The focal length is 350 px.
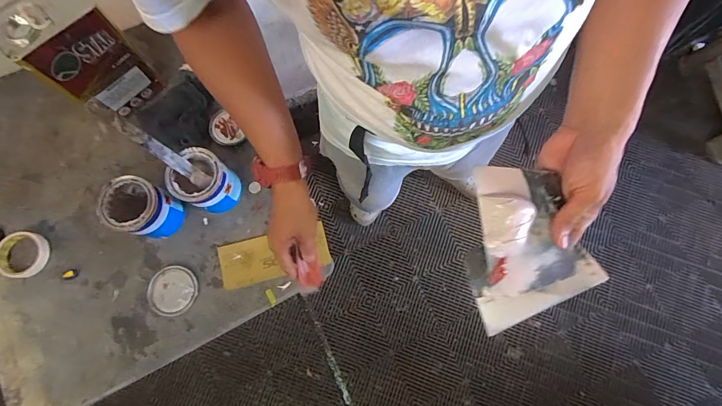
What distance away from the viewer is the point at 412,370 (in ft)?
4.251

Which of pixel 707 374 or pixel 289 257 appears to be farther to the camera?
pixel 707 374

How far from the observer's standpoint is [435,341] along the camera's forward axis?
131.5 cm

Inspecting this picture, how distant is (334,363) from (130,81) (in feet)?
3.557

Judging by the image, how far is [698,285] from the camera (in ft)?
4.313

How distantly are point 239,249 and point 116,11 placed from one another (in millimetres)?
600

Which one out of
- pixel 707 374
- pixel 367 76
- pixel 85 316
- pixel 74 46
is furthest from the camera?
pixel 707 374

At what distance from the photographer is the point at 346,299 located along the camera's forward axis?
1.361 meters

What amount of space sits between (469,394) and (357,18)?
4.544 ft

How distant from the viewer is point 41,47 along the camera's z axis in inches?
23.13

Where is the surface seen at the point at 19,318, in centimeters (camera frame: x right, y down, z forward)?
(-70.9, 24.0, 73.1)

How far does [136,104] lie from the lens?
81.4cm

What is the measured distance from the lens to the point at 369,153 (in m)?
0.574

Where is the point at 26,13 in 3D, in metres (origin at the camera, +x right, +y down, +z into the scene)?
(-0.563, -0.319, 0.592)

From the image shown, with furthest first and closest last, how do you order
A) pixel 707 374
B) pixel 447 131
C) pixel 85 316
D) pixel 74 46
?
pixel 707 374, pixel 85 316, pixel 74 46, pixel 447 131

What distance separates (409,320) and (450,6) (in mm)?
1229

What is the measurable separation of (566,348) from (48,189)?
5.592 feet

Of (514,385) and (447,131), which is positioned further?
(514,385)

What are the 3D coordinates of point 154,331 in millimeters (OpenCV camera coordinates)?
(-424, 265, 723)

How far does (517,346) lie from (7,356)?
146.9 cm

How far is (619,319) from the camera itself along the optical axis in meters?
1.397

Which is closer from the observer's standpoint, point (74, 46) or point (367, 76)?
point (367, 76)

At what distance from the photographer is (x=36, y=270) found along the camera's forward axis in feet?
2.402
